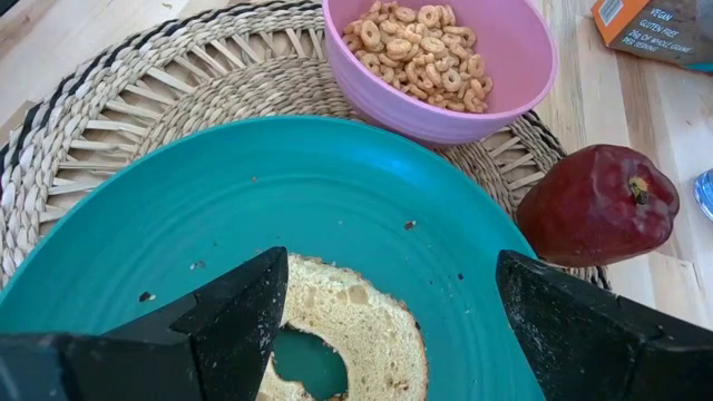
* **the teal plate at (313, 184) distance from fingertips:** 12.1 centimeters
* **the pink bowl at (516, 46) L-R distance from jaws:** right by 9.9 centimeters
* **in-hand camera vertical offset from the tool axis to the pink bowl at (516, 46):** up by 6.9 centimeters
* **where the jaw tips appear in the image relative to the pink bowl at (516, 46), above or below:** below
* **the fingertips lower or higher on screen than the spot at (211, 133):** lower
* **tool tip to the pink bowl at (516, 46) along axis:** 18.1 centimeters
